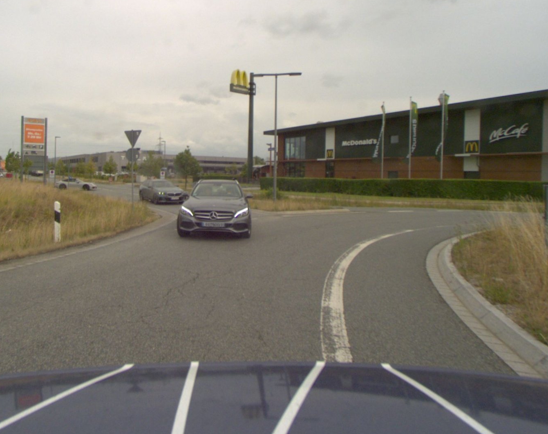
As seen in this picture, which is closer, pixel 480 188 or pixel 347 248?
pixel 347 248

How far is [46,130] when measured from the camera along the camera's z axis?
3220cm

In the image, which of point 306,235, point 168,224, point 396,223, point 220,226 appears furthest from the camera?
point 396,223

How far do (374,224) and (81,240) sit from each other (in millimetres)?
10163

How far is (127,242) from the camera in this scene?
9028 millimetres

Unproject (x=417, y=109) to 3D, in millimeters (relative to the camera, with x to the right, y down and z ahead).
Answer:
(14655, -11604, 42836)

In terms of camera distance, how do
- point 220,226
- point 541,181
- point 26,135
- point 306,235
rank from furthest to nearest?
point 541,181
point 26,135
point 306,235
point 220,226

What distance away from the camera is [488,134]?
41443 mm

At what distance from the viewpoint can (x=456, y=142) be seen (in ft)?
143

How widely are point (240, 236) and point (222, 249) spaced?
6.02 ft

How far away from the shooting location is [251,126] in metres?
66.4

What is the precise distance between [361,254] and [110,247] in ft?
18.6

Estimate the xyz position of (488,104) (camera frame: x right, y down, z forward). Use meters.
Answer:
(19.50, -10.86, 39.33)

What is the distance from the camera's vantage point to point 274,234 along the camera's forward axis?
11.0 metres

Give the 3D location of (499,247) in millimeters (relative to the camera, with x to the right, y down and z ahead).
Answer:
(4140, 505, 8346)

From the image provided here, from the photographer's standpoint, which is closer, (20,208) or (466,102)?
(20,208)

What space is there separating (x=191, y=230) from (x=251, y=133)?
60005mm

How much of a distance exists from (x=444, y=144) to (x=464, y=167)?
5.04 meters

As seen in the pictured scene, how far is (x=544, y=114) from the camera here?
3792cm

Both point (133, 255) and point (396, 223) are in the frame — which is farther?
point (396, 223)

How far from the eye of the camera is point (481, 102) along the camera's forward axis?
3977cm

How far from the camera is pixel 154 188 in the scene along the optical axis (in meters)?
22.6

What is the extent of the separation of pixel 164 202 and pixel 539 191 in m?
28.0
